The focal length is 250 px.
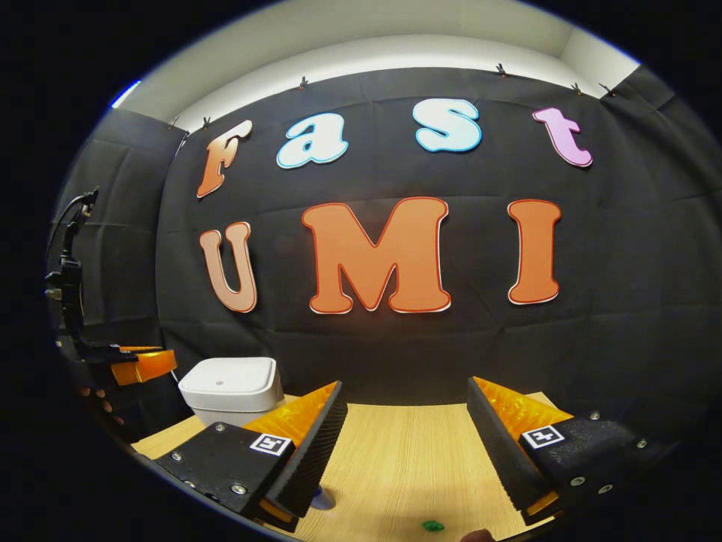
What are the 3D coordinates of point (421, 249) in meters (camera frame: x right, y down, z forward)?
(0.141, -0.058, 0.550)

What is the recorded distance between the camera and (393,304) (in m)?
0.570

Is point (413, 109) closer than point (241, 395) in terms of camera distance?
No

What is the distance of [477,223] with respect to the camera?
20.83 inches

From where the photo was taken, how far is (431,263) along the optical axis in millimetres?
549

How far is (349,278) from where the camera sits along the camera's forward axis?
0.585m

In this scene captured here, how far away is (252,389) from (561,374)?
0.848m

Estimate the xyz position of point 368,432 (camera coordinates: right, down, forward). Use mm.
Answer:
(2, 458, 479)

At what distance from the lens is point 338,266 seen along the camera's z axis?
0.587m

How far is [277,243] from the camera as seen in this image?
619 mm

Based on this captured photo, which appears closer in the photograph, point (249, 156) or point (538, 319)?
point (538, 319)

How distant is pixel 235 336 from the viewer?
2.290 feet

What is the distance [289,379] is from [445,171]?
0.798m

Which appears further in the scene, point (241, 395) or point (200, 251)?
point (200, 251)

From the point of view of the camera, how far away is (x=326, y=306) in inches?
23.63

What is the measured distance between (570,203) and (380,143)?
58.3cm

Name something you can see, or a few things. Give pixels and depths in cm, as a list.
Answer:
- table (404, 458): 36.2 cm

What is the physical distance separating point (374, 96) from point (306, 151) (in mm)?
301
